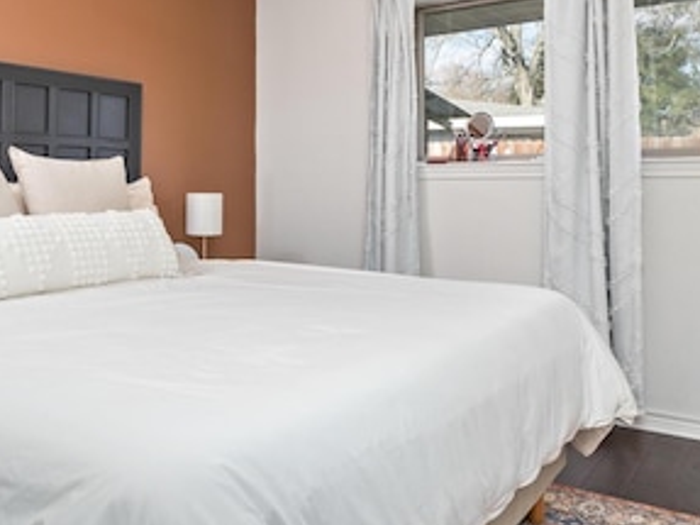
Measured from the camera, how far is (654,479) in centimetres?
309

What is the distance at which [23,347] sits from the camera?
58.2 inches

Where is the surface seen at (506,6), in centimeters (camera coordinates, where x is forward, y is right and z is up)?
(407, 80, 137)

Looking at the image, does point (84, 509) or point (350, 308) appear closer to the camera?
point (84, 509)

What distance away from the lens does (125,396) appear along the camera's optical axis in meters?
1.17

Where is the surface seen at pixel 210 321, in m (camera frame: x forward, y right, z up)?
(1.89, -0.36, -0.15)

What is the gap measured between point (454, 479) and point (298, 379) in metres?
0.39

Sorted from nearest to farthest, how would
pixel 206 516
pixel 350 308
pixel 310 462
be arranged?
pixel 206 516 → pixel 310 462 → pixel 350 308

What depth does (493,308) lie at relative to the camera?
86.4 inches

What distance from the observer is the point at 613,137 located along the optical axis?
11.7 feet

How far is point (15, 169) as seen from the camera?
2.76m

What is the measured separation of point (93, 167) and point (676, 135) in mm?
2640

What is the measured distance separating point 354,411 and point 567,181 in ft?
8.77

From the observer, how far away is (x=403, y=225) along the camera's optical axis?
4114 mm

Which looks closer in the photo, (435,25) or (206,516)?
(206,516)

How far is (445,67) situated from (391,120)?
466mm

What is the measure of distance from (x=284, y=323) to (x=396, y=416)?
0.58 meters

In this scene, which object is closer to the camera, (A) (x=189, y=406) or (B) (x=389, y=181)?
(A) (x=189, y=406)

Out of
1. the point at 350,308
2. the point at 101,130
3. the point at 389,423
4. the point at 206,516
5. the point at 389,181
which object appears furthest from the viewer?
the point at 389,181

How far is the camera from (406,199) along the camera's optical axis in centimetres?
410

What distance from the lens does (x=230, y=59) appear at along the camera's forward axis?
440 cm

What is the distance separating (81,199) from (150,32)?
1.36 metres

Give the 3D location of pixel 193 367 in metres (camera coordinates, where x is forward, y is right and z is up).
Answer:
(1.39, -0.30, -0.20)
